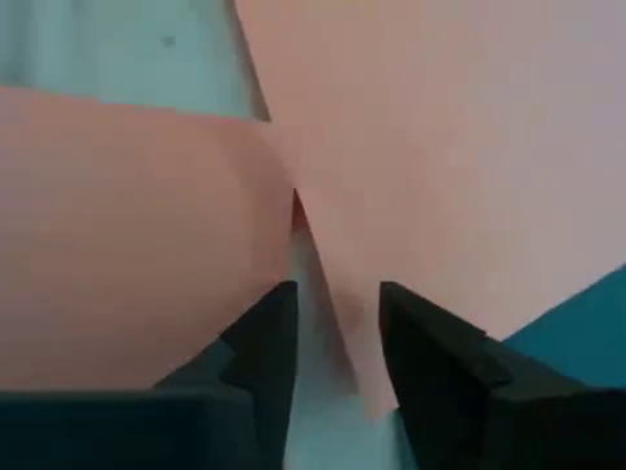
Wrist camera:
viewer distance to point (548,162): 6.8 inches.
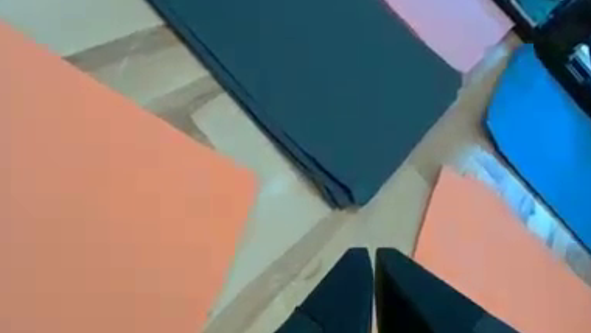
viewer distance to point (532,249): 17.0 inches.
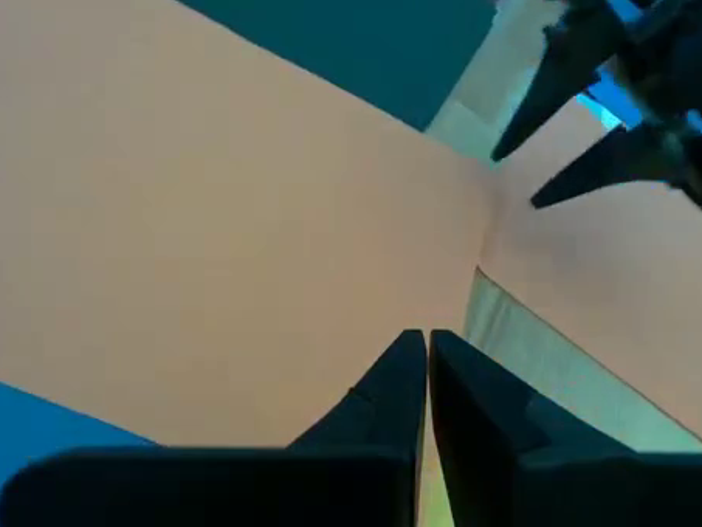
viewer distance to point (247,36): 12.7 inches.
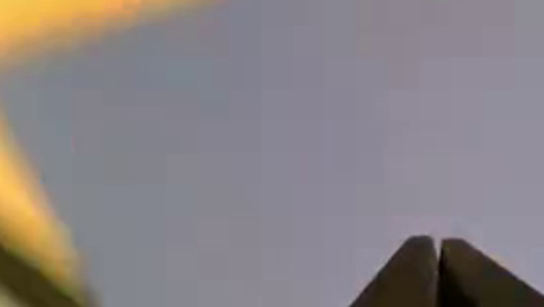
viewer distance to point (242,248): 7.0 inches.
